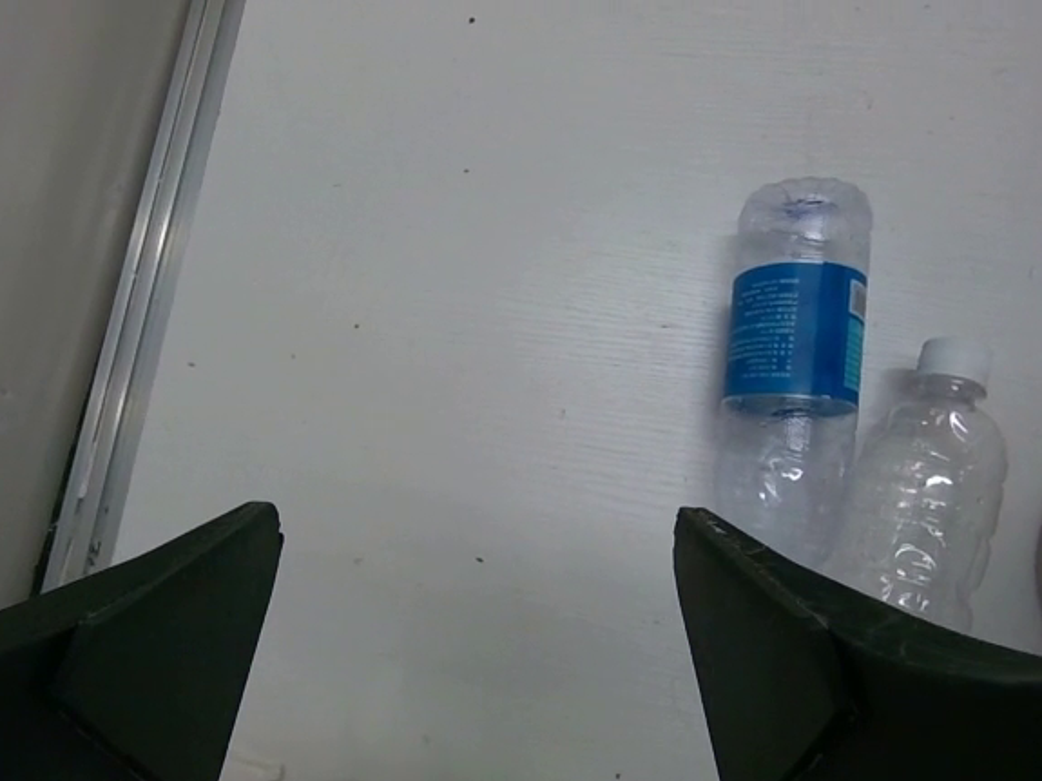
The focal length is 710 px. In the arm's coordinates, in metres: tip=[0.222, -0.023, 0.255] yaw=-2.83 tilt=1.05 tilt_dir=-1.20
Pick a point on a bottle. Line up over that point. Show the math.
Bottle: at (803, 231)
Spot straight below the gripper: (538, 542)
Gap right in the image: about 0.132 m
Gap up in the image: about 0.148 m
Image right, in the arm's axes = (cos(yaw), sin(yaw)) = (cos(-2.83), sin(-2.83)) = (-0.952, -0.307)
Image up, in the arm's axes = (-sin(yaw), cos(yaw)) = (0.307, -0.952)
Move = gap right * image right + gap up * image up = 0.132 * (-0.952, -0.307) + 0.148 * (0.307, -0.952) = (-0.080, -0.181) m
Target = tip + move = (0.222, -0.023) + (-0.080, -0.181) = (0.142, -0.204) m
Length of the move = sqrt((-0.080)^2 + (-0.181)^2) = 0.198 m
Lined up to begin with (within 0.02 m)? 0.198 >= 0.02, so no
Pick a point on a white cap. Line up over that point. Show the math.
White cap: at (959, 357)
Spot straight below the gripper: (538, 542)
Gap right in the image: about 0.202 m
Gap up in the image: about 0.085 m
Image right, in the arm's axes = (cos(yaw), sin(yaw)) = (cos(-2.83), sin(-2.83)) = (-0.952, -0.307)
Image up, in the arm's axes = (-sin(yaw), cos(yaw)) = (0.307, -0.952)
Move = gap right * image right + gap up * image up = 0.202 * (-0.952, -0.307) + 0.085 * (0.307, -0.952) = (-0.166, -0.143) m
Target = tip + move = (0.222, -0.023) + (-0.166, -0.143) = (0.056, -0.166) m
Length of the move = sqrt((-0.166)^2 + (-0.143)^2) = 0.219 m
Lined up to begin with (within 0.02 m)? 0.219 >= 0.02, so no
